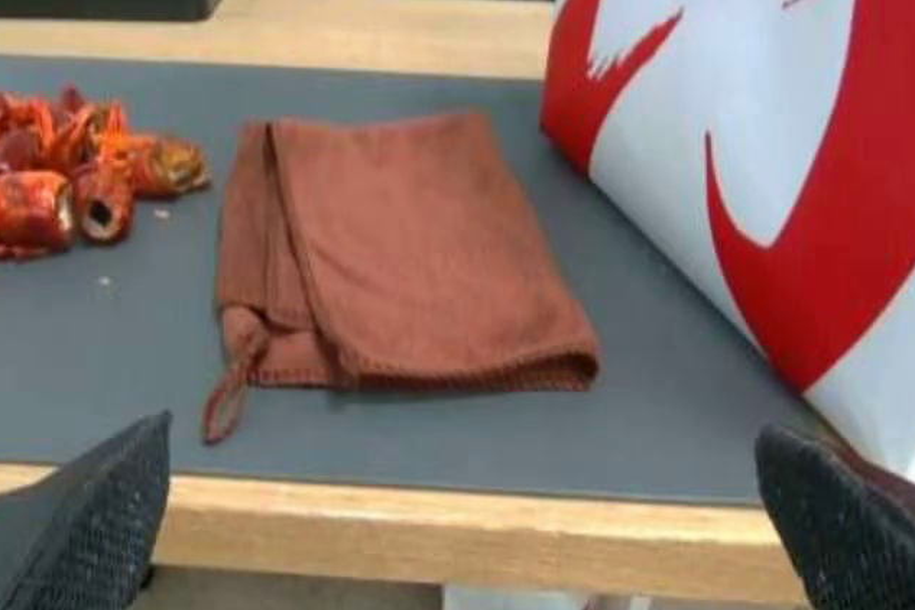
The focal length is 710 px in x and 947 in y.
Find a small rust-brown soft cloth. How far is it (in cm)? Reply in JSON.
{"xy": [386, 263], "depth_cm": 31.9}
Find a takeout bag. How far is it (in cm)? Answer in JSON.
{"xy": [826, 87], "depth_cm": 25.2}
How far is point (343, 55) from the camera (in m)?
0.604
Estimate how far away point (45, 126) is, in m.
0.395
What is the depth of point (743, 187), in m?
0.291
